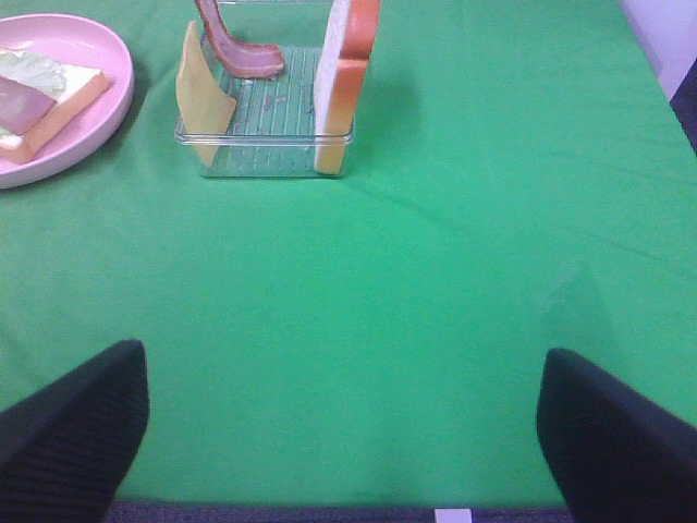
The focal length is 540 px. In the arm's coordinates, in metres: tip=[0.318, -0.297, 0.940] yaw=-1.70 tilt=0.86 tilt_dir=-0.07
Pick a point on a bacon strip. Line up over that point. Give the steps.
Bacon strip: pixel (247, 60)
Where the gripper would land: (363, 477)
Offset right in the picture ≈ -0.100 m
Offset up in the picture ≈ 0.361 m
Picture right, in the arm's axes = (cos(yaw), sin(yaw)) = (cos(-1.70), sin(-1.70)) = (-0.129, -0.992)
Picture up, in the arm's axes = (-sin(yaw), cos(yaw)) = (0.992, -0.129)
Move = offset right × picture right + offset up × picture up = -0.100 × (-0.129, -0.992) + 0.361 × (0.992, -0.129) = (0.371, 0.053) m
New position = tip + move = (0.318, -0.297) + (0.371, 0.053) = (0.689, -0.244) m
Distance to move = √(0.371² + 0.053²) = 0.375 m
Lined up to begin with (within 0.02 m)? 0.375 ≥ 0.02, so no
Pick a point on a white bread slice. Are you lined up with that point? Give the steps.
White bread slice: pixel (352, 26)
Where the gripper would land: (363, 477)
Offset right in the picture ≈ 0.000 m
Offset up in the picture ≈ 0.252 m
Picture right, in the arm's axes = (cos(yaw), sin(yaw)) = (cos(-1.70), sin(-1.70)) = (-0.129, -0.992)
Picture up, in the arm's axes = (-sin(yaw), cos(yaw)) = (0.992, -0.129)
Move = offset right × picture right + offset up × picture up = 0.000 × (-0.129, -0.992) + 0.252 × (0.992, -0.129) = (0.250, -0.033) m
New position = tip + move = (0.318, -0.297) + (0.250, -0.033) = (0.568, -0.330) m
Distance to move = √(0.250² + (-0.033)²) = 0.252 m
Lined up (within 0.02 m)? 0.252 ≥ 0.02, so no
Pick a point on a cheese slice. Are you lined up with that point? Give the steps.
Cheese slice: pixel (207, 109)
Where the gripper would land: (363, 477)
Offset right in the picture ≈ -0.119 m
Offset up in the picture ≈ 0.274 m
Picture right, in the arm's axes = (cos(yaw), sin(yaw)) = (cos(-1.70), sin(-1.70)) = (-0.129, -0.992)
Picture up, in the arm's axes = (-sin(yaw), cos(yaw)) = (0.992, -0.129)
Move = offset right × picture right + offset up × picture up = -0.119 × (-0.129, -0.992) + 0.274 × (0.992, -0.129) = (0.287, 0.083) m
New position = tip + move = (0.318, -0.297) + (0.287, 0.083) = (0.605, -0.214) m
Distance to move = √(0.287² + 0.083²) = 0.299 m
Lined up (within 0.02 m)? 0.299 ≥ 0.02, so no
